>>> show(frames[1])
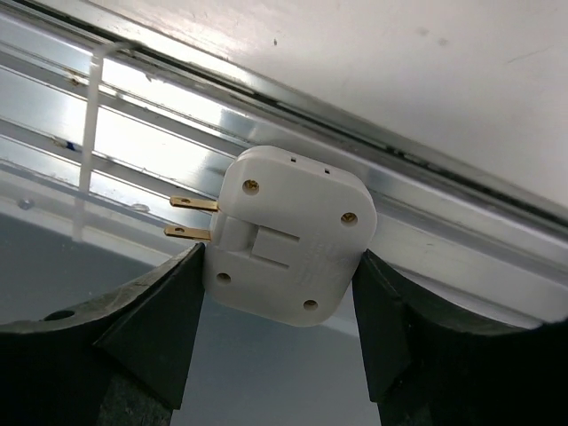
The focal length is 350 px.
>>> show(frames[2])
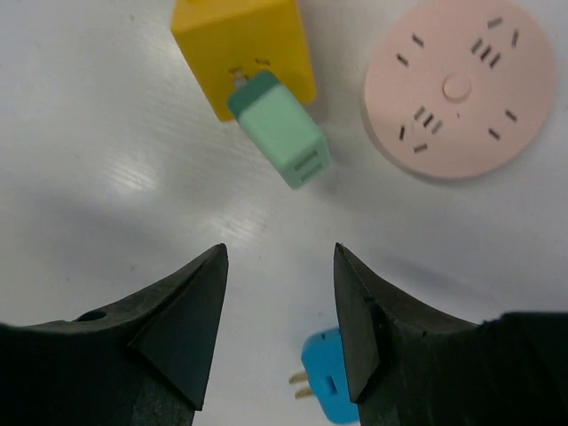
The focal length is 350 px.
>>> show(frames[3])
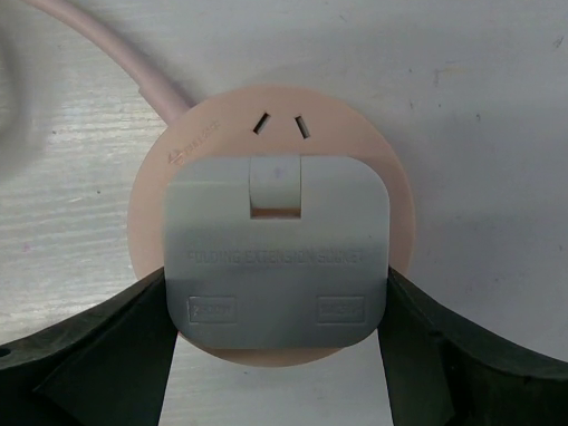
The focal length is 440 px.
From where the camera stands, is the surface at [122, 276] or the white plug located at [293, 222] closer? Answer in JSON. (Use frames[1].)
{"value": "white plug located at [293, 222]"}

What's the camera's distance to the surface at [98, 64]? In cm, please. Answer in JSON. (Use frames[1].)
{"value_cm": 12.8}

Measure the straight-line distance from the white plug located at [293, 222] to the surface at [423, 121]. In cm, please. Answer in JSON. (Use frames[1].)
{"value_cm": 6.1}

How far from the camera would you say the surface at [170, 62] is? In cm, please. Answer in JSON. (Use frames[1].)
{"value_cm": 12.8}

